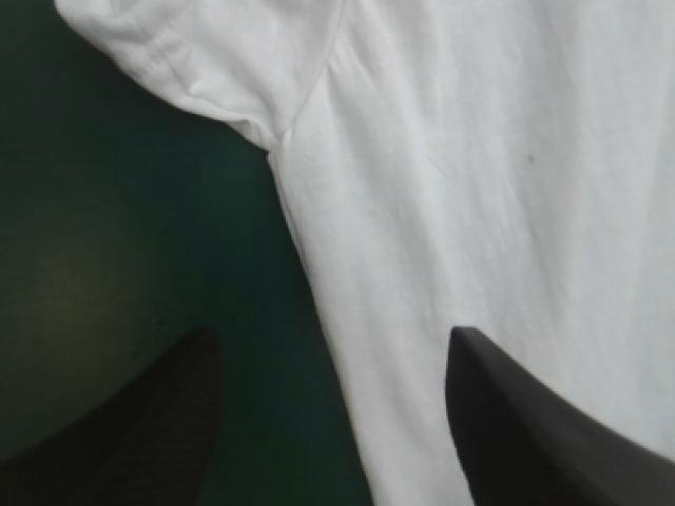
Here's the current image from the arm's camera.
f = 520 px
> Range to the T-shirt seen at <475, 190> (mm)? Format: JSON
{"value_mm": 189}
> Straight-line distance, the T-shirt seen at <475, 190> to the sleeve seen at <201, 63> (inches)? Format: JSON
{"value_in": 4.1}
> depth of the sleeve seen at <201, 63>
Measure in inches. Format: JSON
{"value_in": 6.8}
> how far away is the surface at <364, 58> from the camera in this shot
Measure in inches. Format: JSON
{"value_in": 7.2}
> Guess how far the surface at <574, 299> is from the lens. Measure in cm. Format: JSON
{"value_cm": 19.4}
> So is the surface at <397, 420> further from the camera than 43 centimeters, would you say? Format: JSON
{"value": false}
